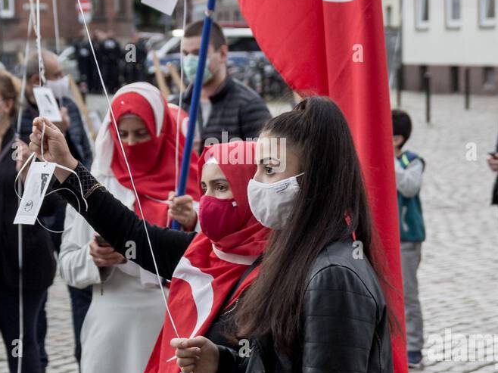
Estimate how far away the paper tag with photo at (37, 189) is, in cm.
343.9
